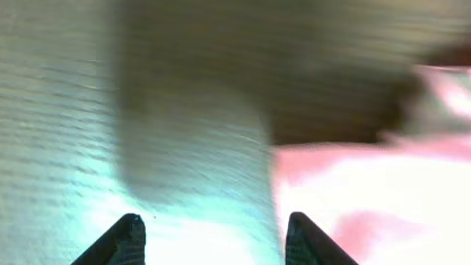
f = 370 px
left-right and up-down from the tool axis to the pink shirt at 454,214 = 9.6cm right; 2.9cm down
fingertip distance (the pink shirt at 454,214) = 10.7cm
